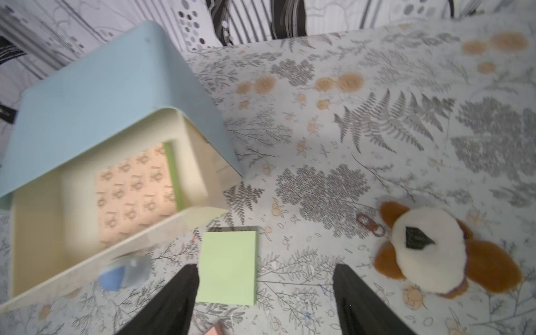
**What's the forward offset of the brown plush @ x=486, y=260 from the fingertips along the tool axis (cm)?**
About 5.3 cm

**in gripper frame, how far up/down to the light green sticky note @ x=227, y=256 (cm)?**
Down: 12.3 cm

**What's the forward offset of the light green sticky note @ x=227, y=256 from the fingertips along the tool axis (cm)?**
About 11.2 cm

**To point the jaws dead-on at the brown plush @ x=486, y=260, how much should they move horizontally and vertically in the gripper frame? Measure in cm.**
Right: 19.3 cm, down: 5.4 cm

